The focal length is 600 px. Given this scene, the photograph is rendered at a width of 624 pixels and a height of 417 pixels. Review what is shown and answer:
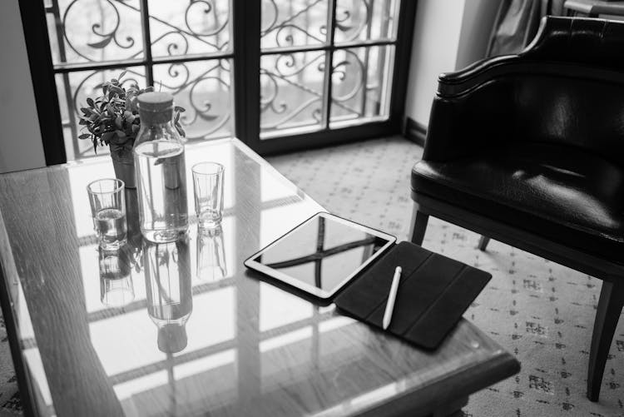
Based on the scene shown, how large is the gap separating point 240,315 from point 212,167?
1.27 ft

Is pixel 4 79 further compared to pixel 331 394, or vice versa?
pixel 4 79

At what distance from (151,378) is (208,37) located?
195 cm

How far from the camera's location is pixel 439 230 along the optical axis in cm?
231

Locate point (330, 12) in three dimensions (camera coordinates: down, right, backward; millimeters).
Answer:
(-889, 85, -2732)

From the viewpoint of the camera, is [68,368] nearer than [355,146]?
Yes

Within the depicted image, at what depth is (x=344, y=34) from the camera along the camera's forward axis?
2838mm

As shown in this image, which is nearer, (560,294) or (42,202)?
(42,202)

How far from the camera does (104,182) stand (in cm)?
119

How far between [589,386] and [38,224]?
1351mm

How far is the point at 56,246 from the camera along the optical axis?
45.0 inches

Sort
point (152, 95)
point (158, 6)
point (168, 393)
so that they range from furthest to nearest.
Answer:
point (158, 6), point (152, 95), point (168, 393)

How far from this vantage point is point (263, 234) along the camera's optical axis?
121cm

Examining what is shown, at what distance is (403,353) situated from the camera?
0.89 metres

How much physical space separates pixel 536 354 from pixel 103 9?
1.93 m

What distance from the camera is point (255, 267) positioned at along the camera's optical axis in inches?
42.6

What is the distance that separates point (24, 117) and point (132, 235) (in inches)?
51.7

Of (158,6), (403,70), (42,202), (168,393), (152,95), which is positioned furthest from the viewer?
(403,70)

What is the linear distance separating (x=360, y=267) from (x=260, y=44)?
177 cm

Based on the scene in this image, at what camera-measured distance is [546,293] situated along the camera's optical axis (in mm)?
1945

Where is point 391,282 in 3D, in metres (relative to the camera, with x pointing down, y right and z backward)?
(0.13, 0.14, -1.04)

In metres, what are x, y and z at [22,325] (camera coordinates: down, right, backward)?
(0.18, -0.44, -0.92)

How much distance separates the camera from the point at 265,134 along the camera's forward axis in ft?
9.35
